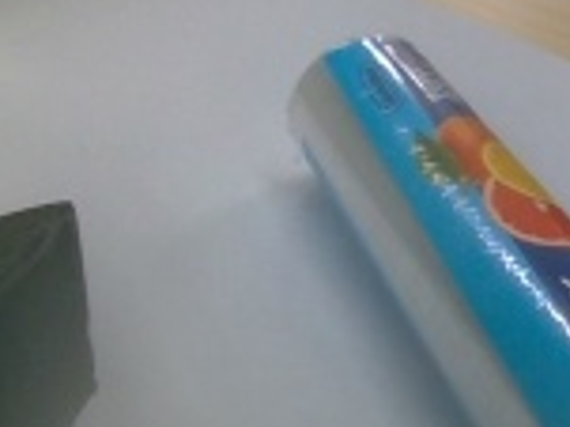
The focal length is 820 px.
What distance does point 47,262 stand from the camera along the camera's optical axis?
0.084 meters

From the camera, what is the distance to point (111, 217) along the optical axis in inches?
12.27

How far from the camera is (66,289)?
8.9 cm

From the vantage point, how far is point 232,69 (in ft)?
1.259

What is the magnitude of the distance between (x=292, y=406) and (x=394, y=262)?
2.06 inches

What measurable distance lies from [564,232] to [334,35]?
0.705ft

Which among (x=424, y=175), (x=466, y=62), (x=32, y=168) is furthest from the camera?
(x=466, y=62)

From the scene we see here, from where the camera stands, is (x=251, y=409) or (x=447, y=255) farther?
(x=251, y=409)

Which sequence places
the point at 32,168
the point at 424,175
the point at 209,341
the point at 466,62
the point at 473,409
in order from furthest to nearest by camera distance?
the point at 466,62 → the point at 32,168 → the point at 209,341 → the point at 424,175 → the point at 473,409

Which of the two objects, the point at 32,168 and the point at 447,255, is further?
the point at 32,168

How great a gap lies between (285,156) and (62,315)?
251 millimetres

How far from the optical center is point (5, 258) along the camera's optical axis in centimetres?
8.1

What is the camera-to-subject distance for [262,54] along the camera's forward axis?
39.3 centimetres

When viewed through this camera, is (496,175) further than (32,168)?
No

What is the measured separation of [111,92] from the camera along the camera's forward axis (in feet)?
1.216

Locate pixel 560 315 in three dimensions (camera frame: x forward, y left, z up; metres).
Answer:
(0.197, -0.068, -0.025)

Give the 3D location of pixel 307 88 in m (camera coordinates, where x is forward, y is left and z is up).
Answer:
(0.292, -0.009, 0.044)

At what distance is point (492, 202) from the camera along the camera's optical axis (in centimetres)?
22.6

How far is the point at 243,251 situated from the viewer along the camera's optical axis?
297 mm

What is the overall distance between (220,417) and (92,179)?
12.0cm

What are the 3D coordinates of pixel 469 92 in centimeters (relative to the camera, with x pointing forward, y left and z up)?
(37.0, -8.6, 5.6)

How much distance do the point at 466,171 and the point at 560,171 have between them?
0.358 feet

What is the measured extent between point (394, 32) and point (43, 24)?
170 millimetres
